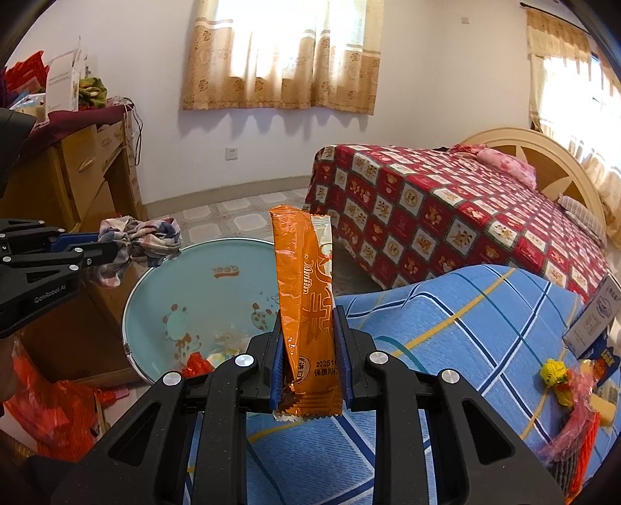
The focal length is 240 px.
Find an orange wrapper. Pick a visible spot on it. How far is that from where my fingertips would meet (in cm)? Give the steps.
Where the fingertips would meet: at (309, 321), depth: about 12.9 cm
Orange wrapper: at (302, 237), depth: about 14.9 cm
Forward = object depth - fingertip depth = 14.9 - 12.9 = 2.0 cm
Right of the fingertips: about -0.4 cm
Down from the fingertips: about -4.7 cm
Total distance = sqrt(forward^2 + right^2 + down^2) = sqrt(2.0^2 + (-0.4)^2 + (-4.7)^2) = 5.1 cm
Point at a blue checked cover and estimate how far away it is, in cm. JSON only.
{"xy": [490, 323], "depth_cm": 20.8}
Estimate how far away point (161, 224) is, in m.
0.177
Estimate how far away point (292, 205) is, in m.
1.730
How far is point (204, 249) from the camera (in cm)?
29.8
